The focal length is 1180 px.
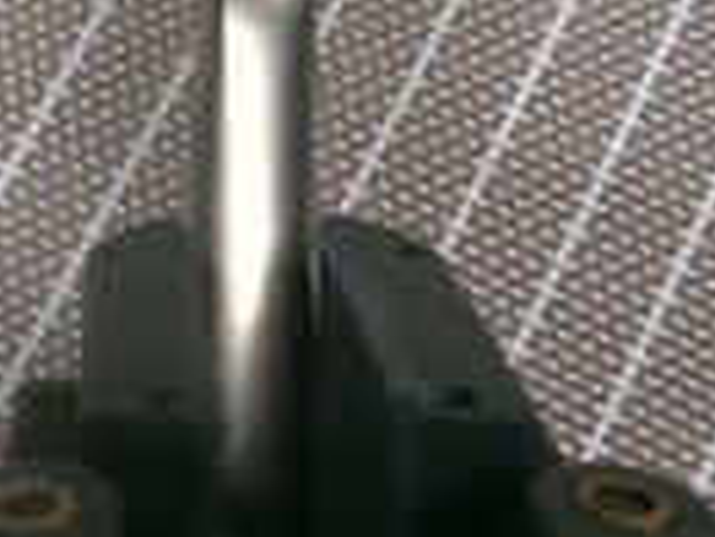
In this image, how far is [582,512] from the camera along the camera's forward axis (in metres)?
0.073

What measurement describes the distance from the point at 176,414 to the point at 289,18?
1.97 inches

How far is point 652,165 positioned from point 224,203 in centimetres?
6.6

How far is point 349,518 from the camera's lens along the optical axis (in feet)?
0.286

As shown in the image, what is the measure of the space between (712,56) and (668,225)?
0.022 m

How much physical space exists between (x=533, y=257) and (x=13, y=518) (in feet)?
0.290

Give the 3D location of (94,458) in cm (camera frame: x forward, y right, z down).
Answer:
(7.5, -1.7, 1.2)

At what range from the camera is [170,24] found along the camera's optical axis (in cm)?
14.4

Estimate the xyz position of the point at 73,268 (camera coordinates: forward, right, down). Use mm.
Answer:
(138, -34, 0)

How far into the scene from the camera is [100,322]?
8.5cm

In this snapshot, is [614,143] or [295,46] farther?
[614,143]

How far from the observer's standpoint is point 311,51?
0.114 meters

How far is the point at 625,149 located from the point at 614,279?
1.6 centimetres

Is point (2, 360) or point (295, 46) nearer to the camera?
point (295, 46)

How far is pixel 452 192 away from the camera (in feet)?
0.480

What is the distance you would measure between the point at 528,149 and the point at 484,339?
0.066 metres

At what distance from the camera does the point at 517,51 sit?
0.151m

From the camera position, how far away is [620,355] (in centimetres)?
14.6

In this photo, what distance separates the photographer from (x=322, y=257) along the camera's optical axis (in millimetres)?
96

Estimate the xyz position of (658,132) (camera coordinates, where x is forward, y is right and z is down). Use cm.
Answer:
(15.2, 3.6, -1.7)
